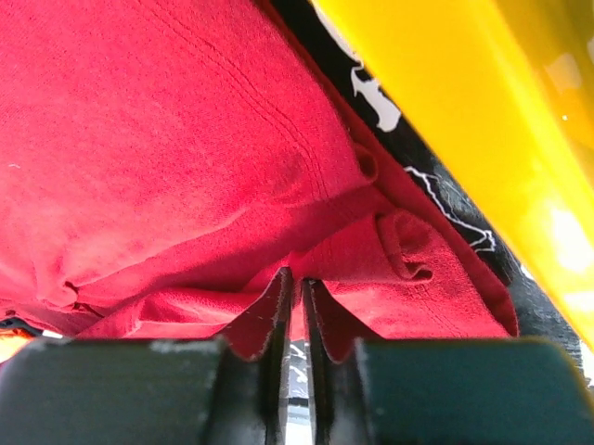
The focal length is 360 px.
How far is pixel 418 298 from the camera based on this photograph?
0.525 feet

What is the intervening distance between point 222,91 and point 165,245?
109 mm

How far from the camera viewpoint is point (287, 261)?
0.174 metres

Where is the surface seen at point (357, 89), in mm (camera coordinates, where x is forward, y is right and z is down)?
(105, 17, -40)

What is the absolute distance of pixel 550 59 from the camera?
0.249 ft

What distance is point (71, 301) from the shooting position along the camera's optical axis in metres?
0.337

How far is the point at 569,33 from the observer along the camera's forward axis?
0.072 metres

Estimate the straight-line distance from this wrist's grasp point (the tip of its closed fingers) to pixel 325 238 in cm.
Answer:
2.3

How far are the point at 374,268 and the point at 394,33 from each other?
82mm

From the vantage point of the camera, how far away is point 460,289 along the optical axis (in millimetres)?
149

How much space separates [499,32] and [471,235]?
0.084 meters

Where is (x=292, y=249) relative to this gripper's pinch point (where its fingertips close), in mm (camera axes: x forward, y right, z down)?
(26, -2, -8)

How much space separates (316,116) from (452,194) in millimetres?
55

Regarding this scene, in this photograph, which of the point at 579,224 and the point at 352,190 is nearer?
the point at 579,224

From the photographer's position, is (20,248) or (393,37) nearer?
(393,37)

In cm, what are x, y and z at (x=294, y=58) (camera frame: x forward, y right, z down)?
(10.0, -0.2, -4.6)

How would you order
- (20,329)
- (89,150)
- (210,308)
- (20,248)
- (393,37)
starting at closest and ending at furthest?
(393,37)
(89,150)
(210,308)
(20,248)
(20,329)

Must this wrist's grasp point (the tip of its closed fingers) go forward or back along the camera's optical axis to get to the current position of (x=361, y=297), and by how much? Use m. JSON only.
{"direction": "forward", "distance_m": 0.020}

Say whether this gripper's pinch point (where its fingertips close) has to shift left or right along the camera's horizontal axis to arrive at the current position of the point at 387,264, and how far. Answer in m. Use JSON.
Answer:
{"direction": "right", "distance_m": 0.034}

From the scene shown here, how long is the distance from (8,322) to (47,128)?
1.760 ft

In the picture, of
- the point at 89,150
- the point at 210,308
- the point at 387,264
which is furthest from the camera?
the point at 210,308

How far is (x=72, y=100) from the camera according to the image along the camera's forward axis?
137mm

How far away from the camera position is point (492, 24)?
7.3 centimetres

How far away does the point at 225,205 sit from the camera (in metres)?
0.153

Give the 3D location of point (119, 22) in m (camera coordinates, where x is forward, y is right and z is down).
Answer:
(0.105, -0.053, -0.060)

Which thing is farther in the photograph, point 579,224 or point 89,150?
point 89,150

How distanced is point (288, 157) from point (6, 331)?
0.635 meters
